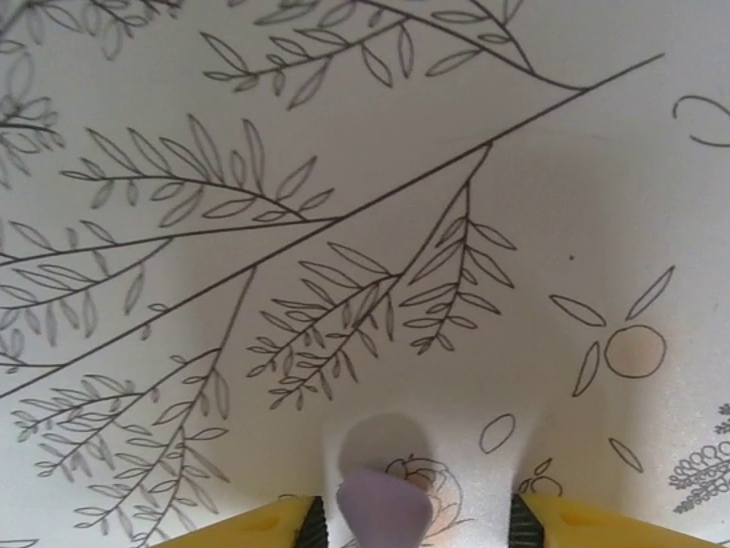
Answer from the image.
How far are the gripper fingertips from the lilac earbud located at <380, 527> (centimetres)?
approx. 1.3 cm
